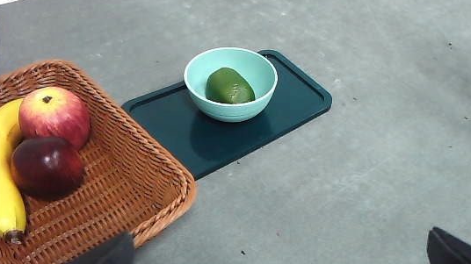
<question>Fill the blank with right or left so the sentence is correct for the camera view: 'The gripper is not to the ___ of the yellow banana near (8,189).'</question>
<answer>left</answer>
<question>As seen from the camera, a string stretched from the red-orange peach-like fruit near (53,116) to the gripper would run in which direction, left or right?</question>
<answer>right</answer>
